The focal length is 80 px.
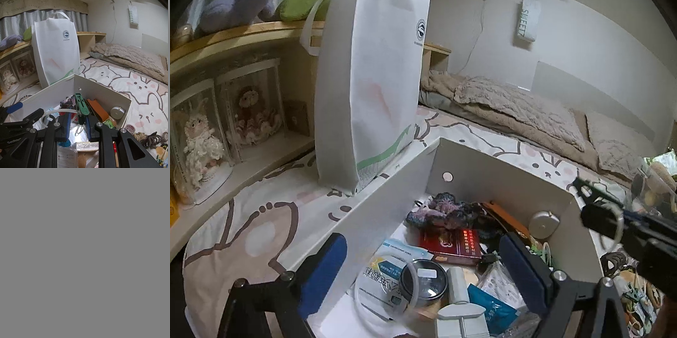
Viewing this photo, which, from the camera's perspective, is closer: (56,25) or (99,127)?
(99,127)

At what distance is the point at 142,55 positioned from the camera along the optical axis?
2.027 feet

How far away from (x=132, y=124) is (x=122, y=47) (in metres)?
0.72

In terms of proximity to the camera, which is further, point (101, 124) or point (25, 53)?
point (25, 53)

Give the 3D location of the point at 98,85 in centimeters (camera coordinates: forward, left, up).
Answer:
(29.3, -5.4, -0.7)

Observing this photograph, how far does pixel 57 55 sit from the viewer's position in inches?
13.79

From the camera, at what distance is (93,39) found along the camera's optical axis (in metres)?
0.87

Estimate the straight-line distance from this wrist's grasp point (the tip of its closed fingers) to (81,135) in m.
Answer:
0.14

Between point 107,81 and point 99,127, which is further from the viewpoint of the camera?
point 107,81

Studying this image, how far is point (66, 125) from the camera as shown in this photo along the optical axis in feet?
0.26

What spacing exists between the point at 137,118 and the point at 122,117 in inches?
4.08

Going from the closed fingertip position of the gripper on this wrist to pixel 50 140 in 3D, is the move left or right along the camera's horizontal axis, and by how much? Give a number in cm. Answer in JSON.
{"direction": "left", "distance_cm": 1.9}

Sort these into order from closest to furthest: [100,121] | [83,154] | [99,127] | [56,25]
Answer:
[99,127] → [83,154] → [100,121] → [56,25]

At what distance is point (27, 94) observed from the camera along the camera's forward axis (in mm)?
383

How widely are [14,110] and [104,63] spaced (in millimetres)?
733

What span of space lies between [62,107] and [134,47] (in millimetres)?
974

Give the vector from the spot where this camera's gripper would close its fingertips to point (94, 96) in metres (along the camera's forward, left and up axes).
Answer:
(0.200, -0.054, -0.009)

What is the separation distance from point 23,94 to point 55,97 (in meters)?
0.26

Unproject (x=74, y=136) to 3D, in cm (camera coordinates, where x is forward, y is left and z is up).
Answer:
(20.7, 2.6, -16.0)

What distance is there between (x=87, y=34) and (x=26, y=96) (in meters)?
0.81

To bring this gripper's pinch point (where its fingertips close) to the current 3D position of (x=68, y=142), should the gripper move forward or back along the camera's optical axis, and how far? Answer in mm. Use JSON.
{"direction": "forward", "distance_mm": 42}

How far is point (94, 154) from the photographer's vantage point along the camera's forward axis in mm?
169

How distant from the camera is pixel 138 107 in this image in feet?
1.03

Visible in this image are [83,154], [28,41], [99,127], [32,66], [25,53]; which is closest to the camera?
[99,127]

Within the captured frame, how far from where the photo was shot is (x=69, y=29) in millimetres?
339

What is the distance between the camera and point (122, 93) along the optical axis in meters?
0.40

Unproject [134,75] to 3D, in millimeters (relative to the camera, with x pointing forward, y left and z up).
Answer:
(539, -401, 71)
